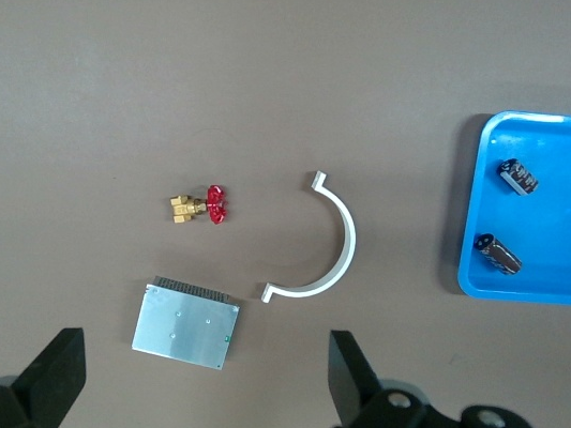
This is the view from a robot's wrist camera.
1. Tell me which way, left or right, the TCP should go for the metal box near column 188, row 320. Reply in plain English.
That's left.
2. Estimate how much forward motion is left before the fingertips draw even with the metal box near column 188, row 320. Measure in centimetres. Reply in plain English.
Looks like 39.5 cm.
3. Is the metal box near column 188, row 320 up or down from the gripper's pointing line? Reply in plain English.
Move the gripper down.
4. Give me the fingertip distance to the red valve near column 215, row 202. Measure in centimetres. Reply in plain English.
roughly 38.2 cm
